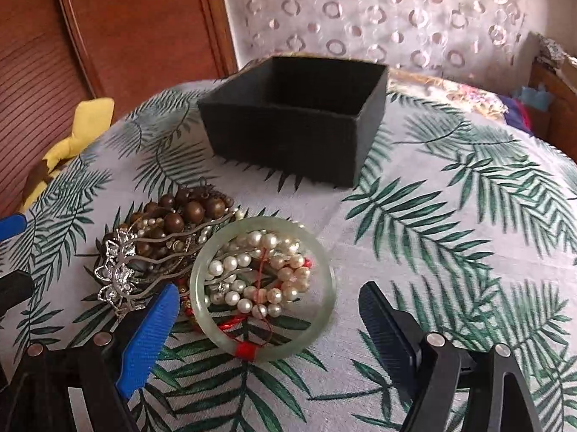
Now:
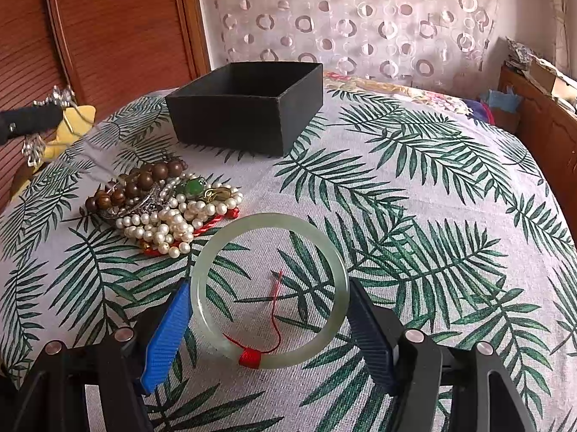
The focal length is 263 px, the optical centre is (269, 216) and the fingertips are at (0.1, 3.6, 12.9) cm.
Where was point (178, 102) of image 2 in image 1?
[216, 110]
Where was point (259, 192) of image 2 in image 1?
[327, 242]
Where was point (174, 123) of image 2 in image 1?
[208, 131]
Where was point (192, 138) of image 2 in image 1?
[233, 154]
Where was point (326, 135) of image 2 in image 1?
[396, 158]
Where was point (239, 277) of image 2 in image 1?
[313, 367]
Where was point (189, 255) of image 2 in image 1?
[246, 332]
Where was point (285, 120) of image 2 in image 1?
[360, 144]
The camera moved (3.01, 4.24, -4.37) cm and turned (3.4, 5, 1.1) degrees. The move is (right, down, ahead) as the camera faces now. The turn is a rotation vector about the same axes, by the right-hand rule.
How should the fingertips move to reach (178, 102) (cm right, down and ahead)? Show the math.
Match in image 1: (216, 110)
Lens distortion: too large to triangulate
Estimated depth ≈ 22.6 cm
Right of the camera ≈ -8.8 cm
Down from the camera ≈ -11.1 cm
From the fingertips = (right, down, depth) - fingertips = (-8.8, -11.1, 22.6) - (0.1, 3.6, 12.9) = (-8.9, -14.7, 9.7) cm
Would the fingertips close on that exact spot? no
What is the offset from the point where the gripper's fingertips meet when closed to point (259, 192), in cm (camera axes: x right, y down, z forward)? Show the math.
Match in image 1: (327, 242)
Lens distortion: small
Corrected for the turn = (327, 242) rotated by (-3.4, -5, -1.1) degrees = (304, 256)
Parallax in y = 256 - 192 = 64 px
Pixels from centre = 256 - 216 = 40 px
Depth = (focal length · move down - pixels from centre · move ahead) / parallax = (263 · 4.24 - 40 · (-4.37)) / 64 = (1115.12 - (-174.8)) / 64 = 1289.92 / 64 = 20.2 cm
Right of the camera = (x - centre x) · depth / focal length = (259 - 269) · 20.2 / 263 = -0.8 cm
Down from the camera = (y - centre y) · depth / focal length = (192 - 216) · 20.2 / 263 = -1.8 cm
From the fingertips = (right, down, depth) - fingertips = (-0.8, -1.8, 20.2) - (0.1, 3.6, 12.9) = (-0.9, -5.4, 7.3) cm
Would the fingertips close on that exact spot? no
